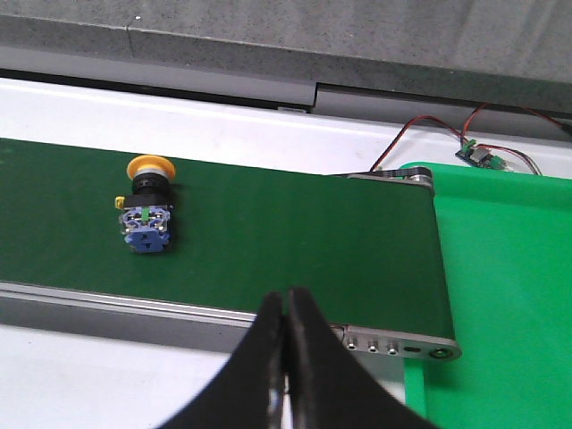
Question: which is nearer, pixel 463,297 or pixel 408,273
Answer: Pixel 408,273

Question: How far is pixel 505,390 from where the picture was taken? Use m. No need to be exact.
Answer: 0.34 m

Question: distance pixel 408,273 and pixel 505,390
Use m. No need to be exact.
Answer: 0.12 m

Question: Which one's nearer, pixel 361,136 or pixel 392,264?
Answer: Pixel 392,264

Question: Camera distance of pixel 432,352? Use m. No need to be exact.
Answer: 0.31 m

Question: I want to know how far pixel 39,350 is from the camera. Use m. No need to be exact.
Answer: 0.35 m

